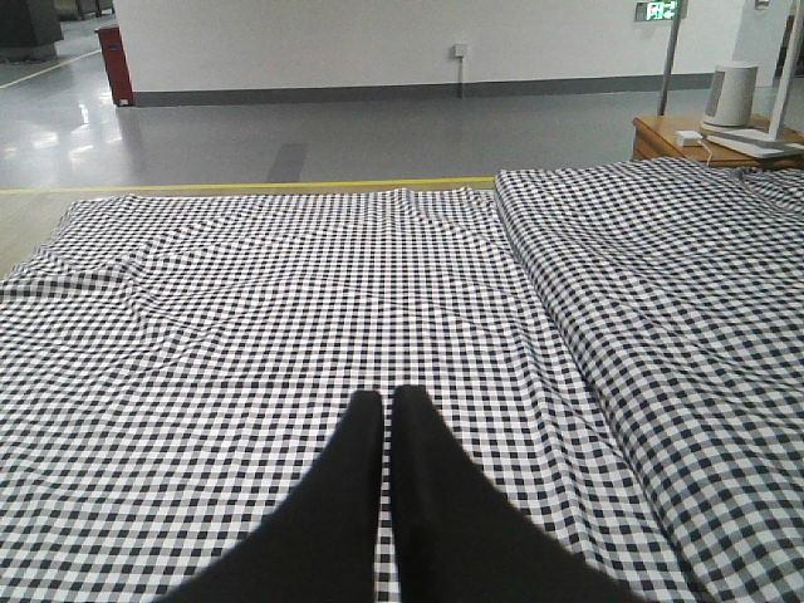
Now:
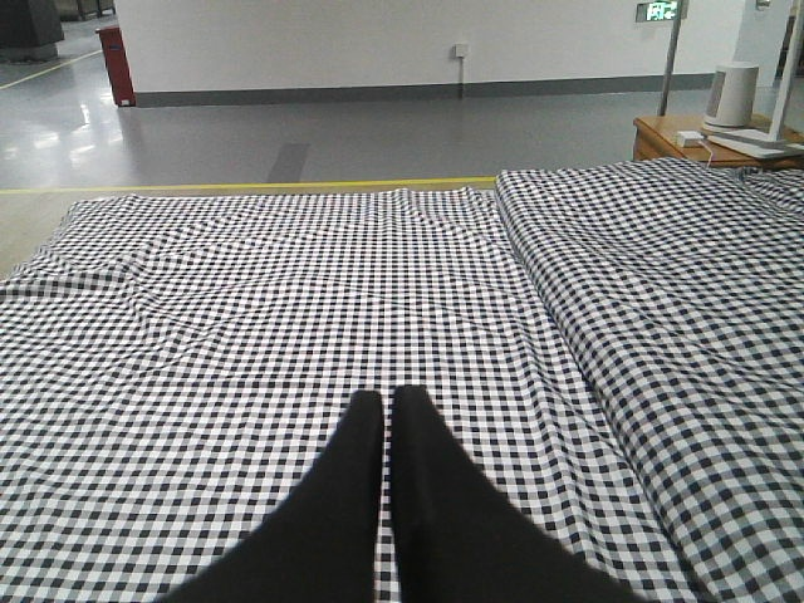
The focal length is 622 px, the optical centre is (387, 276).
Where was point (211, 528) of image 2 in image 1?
[210, 528]
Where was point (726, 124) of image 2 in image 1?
[726, 124]
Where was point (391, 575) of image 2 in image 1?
[390, 576]
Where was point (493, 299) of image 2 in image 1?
[492, 299]
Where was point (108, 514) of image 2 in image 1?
[106, 515]
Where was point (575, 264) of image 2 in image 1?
[575, 264]
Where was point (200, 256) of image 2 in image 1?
[199, 256]
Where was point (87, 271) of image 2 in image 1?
[85, 272]
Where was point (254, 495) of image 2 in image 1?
[253, 495]
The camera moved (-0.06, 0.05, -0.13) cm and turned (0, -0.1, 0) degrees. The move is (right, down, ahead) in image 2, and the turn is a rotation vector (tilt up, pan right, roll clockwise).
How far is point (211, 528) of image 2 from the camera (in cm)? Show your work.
Same point in image 1: (210, 528)
Lens distortion: small
With the camera's turn undone = (210, 528) rotated by (0, 0.1, 0) degrees = (211, 528)
Shift in x = 211 - 211 = 0 px, too small to triangulate
Depth by eye ≈ 65.1 cm
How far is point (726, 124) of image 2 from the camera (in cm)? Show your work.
Same point in image 1: (726, 124)
Lens distortion: small
With the camera's turn undone = (726, 124) rotated by (0, 0.1, 0) degrees = (727, 124)
Shift in x = 727 - 726 = 1 px, too small to triangulate
Depth by eye ≈ 186.5 cm
